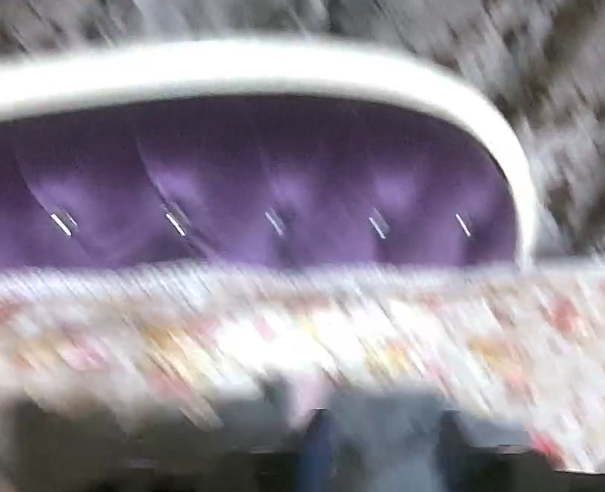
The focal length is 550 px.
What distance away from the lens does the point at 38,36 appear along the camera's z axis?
0.386 m

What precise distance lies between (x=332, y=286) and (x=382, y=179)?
107mm

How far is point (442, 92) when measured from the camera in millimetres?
500

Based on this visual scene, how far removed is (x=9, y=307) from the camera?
0.360 m

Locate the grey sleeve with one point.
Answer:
(392, 484)

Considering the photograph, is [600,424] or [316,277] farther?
[316,277]

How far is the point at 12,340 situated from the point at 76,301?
63 millimetres

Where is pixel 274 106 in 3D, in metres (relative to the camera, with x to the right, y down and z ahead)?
(-0.025, -0.113, 0.439)

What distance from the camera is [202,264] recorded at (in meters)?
0.442

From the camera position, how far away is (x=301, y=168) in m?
0.452

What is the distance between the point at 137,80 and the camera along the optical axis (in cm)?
40.9

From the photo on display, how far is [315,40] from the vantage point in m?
0.471

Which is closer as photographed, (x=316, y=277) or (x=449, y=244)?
(x=316, y=277)

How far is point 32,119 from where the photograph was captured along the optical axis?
15.11 inches

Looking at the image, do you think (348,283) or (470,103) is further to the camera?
(470,103)

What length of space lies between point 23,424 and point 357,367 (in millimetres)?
218

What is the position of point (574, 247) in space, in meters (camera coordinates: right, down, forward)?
(0.343, -0.002, 0.640)

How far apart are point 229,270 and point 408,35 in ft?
0.870
